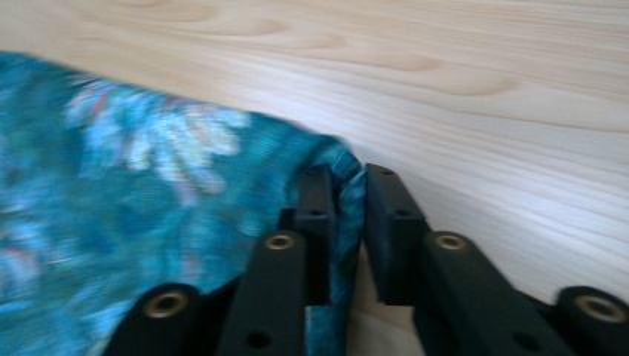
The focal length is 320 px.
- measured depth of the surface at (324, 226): 3 inches.
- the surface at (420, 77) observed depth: 6 inches.
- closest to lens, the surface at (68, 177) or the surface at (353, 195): The surface at (353, 195).
